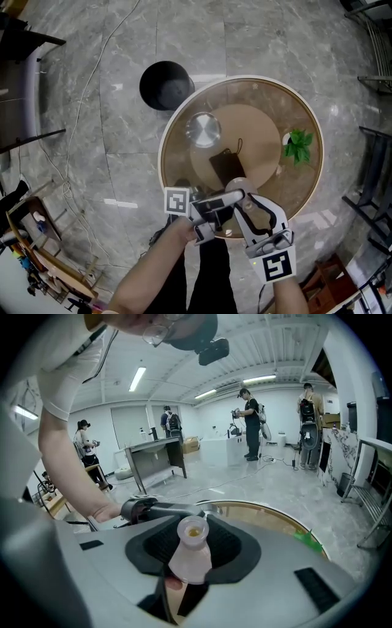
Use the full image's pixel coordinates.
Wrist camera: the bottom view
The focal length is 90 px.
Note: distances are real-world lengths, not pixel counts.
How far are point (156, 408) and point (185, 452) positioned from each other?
2.830 meters

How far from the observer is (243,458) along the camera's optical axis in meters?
1.968

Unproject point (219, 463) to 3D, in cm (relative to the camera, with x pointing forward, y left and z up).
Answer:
(201.6, -57.5, 14.2)

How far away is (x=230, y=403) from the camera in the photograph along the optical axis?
3991mm

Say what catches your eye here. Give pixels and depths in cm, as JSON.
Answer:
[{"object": "metal workbench", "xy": [156, 458], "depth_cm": 170.5}]

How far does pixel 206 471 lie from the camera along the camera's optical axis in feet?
5.866

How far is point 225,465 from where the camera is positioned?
6.081 ft

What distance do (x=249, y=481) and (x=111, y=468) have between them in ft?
14.346

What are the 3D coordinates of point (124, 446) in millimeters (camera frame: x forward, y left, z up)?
(3326, 2913, 994)

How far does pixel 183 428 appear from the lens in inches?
206.40

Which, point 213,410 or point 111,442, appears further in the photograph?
point 213,410

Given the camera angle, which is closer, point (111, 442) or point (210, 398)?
point (111, 442)

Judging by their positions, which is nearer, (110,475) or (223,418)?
(110,475)

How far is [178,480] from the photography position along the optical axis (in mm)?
1689

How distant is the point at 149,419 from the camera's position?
157.85 inches

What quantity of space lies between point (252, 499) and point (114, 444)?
4641 millimetres

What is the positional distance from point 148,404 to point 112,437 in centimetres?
233.1

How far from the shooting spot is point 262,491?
3.011 ft
